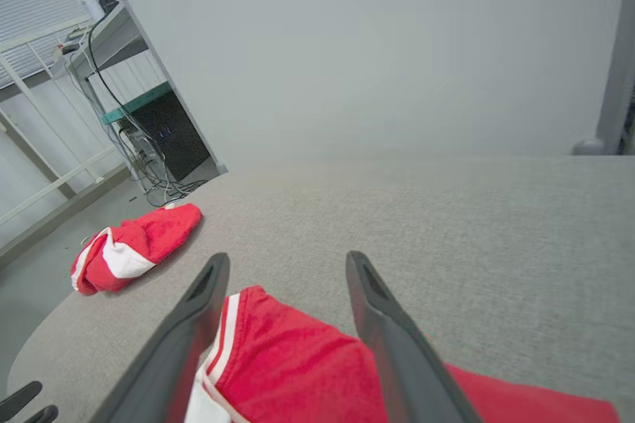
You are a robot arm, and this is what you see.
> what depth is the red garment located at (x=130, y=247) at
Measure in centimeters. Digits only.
34.2
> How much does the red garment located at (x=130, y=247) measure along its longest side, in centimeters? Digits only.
19.7
